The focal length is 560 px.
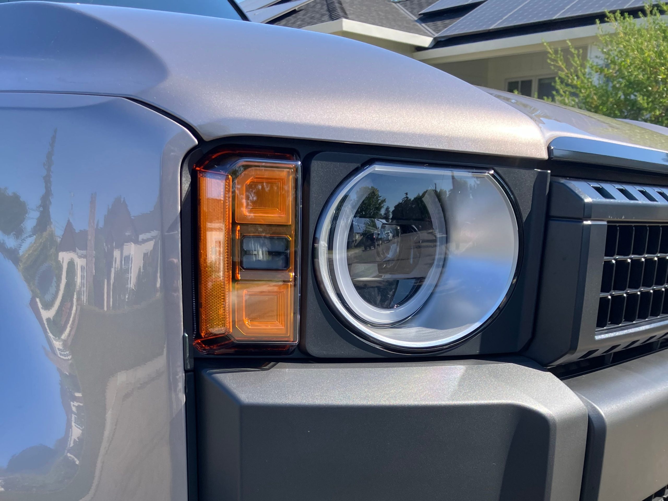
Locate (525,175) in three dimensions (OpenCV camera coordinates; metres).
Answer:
(0.35, -0.14, 1.02)

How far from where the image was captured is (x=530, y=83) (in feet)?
34.8

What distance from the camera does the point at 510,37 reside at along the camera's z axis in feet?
29.0

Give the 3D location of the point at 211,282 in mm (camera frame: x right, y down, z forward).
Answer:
(-189, 50, 870)

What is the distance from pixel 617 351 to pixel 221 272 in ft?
2.87

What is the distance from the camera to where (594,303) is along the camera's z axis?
3.39 feet

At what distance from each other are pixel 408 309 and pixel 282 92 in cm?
44

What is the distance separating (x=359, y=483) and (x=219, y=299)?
1.17ft

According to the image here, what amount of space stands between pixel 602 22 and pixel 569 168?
8019 mm

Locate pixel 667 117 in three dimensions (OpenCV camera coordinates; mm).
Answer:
(3183, -1271, 5379)

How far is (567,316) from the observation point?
1.03 m

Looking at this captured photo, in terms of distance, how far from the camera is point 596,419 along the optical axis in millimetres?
959

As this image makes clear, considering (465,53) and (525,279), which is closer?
(525,279)

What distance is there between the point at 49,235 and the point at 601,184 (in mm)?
991

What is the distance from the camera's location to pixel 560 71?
28.7 feet

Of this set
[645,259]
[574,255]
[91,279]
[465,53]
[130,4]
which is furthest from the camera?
[465,53]

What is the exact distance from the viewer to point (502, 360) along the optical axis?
3.41 feet

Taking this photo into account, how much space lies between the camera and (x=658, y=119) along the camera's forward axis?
17.9 ft

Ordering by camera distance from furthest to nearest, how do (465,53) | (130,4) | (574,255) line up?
(465,53) > (130,4) > (574,255)

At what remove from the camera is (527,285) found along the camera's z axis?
1.04 m

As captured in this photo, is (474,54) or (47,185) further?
(474,54)

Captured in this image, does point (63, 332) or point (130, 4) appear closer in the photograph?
point (63, 332)

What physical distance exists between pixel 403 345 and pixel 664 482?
698mm
